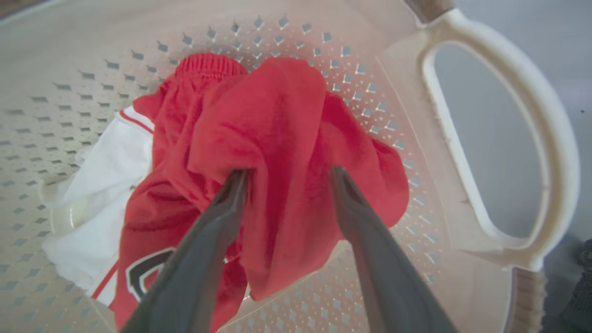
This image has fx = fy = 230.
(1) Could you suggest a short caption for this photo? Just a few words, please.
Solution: Gripper reaching into a laundry basket
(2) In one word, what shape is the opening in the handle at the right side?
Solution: Oval
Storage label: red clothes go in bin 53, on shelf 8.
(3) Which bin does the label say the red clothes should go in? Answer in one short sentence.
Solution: The red clothes should go in bin 53.
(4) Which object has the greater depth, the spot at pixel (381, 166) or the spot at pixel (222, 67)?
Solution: spot at pixel (381, 166)
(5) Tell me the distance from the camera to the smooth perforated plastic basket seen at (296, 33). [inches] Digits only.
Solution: 5.5
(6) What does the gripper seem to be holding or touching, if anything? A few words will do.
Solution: Possibly the bright red cloth
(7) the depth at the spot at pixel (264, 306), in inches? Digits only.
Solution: 8.9
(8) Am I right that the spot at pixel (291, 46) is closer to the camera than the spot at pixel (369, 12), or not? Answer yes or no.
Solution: No
